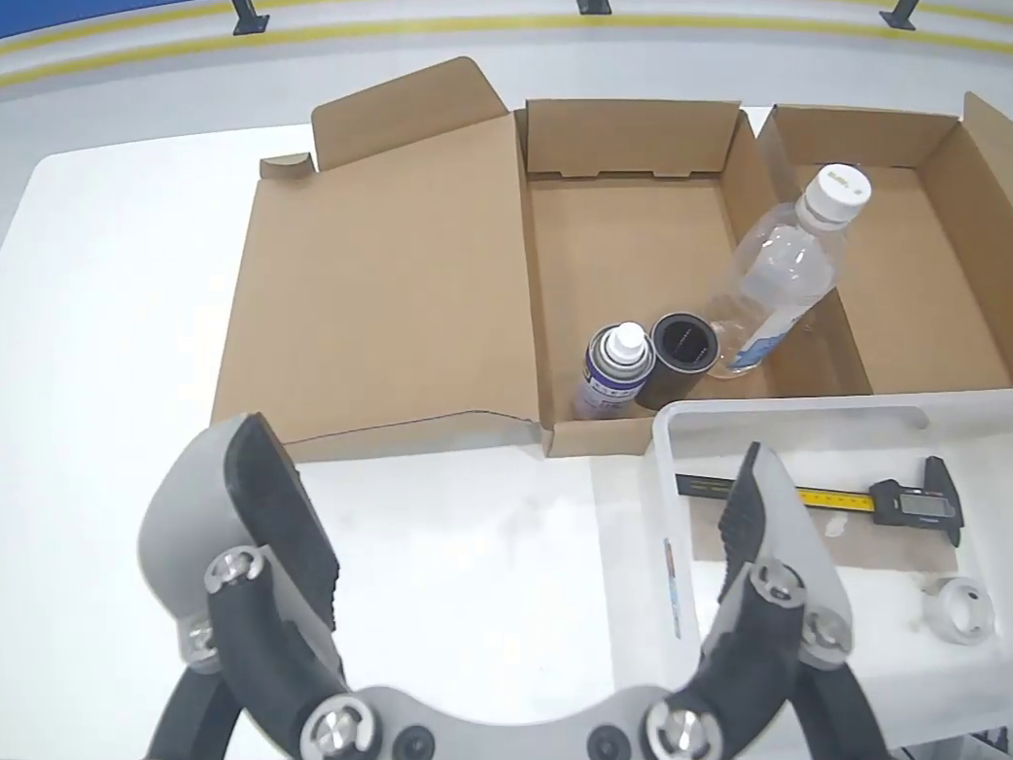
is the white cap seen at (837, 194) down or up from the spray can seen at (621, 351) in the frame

up

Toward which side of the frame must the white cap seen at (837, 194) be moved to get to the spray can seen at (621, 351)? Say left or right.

left

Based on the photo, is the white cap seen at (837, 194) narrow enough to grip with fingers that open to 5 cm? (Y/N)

Y

